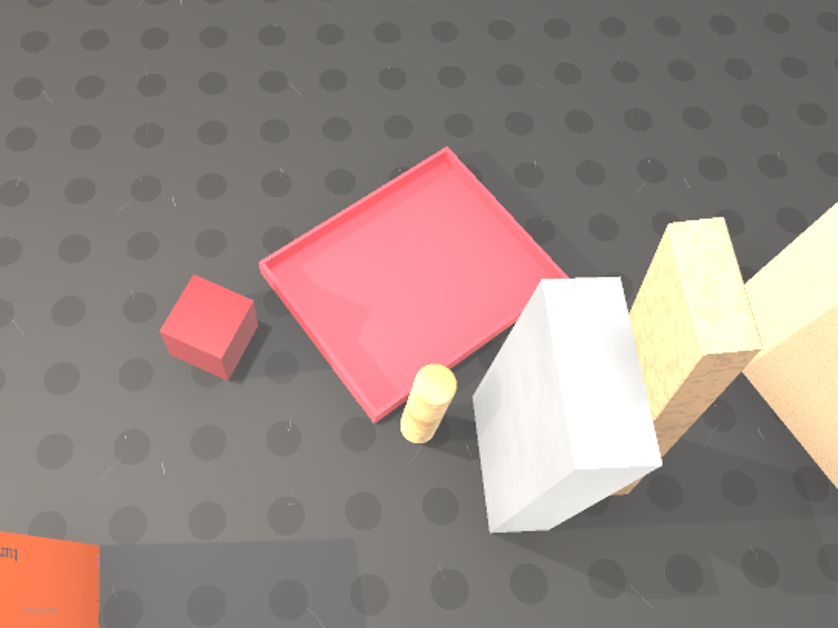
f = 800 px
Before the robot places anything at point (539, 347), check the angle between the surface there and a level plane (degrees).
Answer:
Approximately 90°.
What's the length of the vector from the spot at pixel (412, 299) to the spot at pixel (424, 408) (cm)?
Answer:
Approximately 10.4 cm.
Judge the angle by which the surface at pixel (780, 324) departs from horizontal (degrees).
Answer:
Approximately 90°.
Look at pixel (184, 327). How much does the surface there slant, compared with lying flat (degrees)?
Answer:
Approximately 0°.
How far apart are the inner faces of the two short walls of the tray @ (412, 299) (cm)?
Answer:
Approximately 13.7 cm.
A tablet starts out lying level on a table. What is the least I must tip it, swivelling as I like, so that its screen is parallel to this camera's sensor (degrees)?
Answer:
Approximately 24°.
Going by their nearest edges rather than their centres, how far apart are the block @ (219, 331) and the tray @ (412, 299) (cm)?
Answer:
Approximately 2.0 cm.
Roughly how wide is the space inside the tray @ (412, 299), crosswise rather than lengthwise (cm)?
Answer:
Approximately 10.9 cm.
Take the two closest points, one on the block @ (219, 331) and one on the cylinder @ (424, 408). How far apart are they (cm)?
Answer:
Approximately 9.6 cm.
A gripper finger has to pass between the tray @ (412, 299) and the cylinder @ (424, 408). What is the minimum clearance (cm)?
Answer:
Approximately 0.5 cm.
